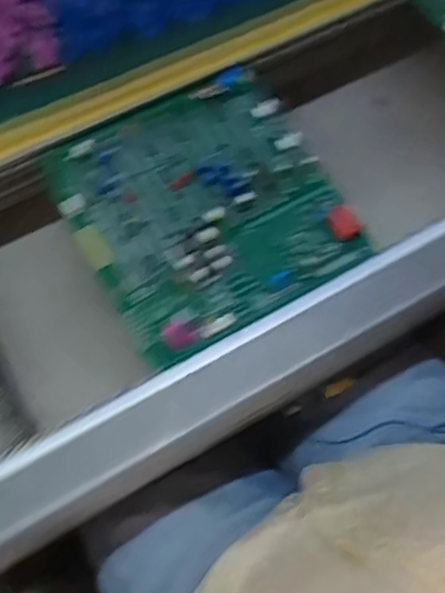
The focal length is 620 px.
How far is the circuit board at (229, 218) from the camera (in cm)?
43.7
